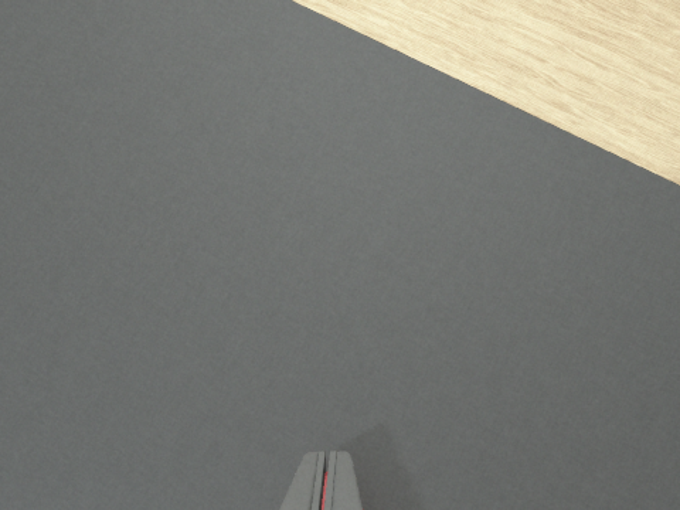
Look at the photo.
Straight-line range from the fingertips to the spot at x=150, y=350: 376 mm.
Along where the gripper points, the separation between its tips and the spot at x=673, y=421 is 235 mm.
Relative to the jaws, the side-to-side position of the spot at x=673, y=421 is 242 mm to the right.
